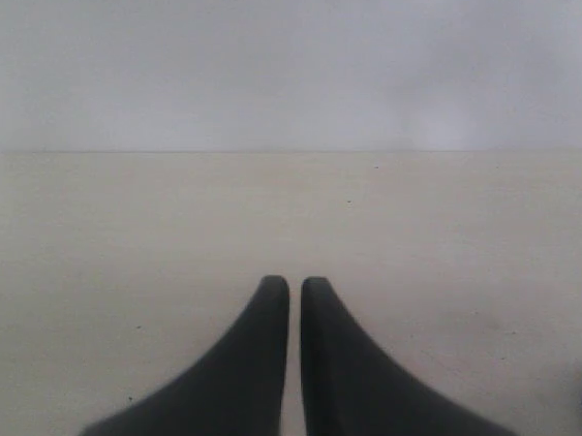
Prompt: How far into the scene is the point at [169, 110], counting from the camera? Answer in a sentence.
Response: The point at [169, 110] sits about 0.623 m away.

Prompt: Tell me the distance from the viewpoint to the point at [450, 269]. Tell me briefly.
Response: Maybe 0.457 m.

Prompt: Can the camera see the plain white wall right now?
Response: Yes.

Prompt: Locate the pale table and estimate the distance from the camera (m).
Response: [109, 229], 0.520 m

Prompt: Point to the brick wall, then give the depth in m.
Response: I can't tell, because I don't see any brick wall.

